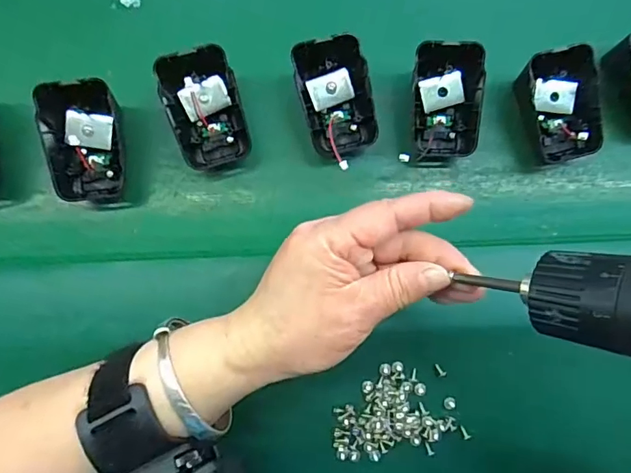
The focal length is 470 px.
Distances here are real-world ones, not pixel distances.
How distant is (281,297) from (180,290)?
0.383 ft

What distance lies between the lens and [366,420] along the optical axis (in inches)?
11.60

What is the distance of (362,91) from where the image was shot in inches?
11.93

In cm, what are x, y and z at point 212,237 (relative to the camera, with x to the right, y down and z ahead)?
(-6.7, 0.1, 31.0)

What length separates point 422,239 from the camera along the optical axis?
0.225 metres

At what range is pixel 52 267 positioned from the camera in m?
0.300

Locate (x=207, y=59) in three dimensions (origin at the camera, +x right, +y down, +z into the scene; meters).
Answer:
(-0.065, -0.107, 0.287)

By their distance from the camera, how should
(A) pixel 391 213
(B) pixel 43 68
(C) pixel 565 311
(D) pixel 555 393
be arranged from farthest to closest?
(B) pixel 43 68 → (D) pixel 555 393 → (A) pixel 391 213 → (C) pixel 565 311

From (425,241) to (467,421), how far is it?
17.0 centimetres

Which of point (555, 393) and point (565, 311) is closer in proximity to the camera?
point (565, 311)

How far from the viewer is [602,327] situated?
0.155 meters

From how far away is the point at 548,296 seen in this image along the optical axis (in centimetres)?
17.0

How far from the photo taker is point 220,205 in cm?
31.6

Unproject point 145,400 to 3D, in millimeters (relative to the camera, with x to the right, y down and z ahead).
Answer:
(-79, 76, 224)

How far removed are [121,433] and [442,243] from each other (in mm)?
173

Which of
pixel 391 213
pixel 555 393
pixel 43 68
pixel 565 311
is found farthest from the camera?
pixel 43 68

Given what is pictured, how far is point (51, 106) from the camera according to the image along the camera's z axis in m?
0.288

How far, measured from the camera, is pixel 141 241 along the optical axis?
31.1 cm

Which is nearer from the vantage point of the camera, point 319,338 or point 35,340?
point 319,338

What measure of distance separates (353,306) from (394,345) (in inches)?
3.98

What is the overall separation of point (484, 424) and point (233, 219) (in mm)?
220

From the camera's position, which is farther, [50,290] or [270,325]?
[50,290]

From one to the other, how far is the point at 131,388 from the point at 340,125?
0.196 meters
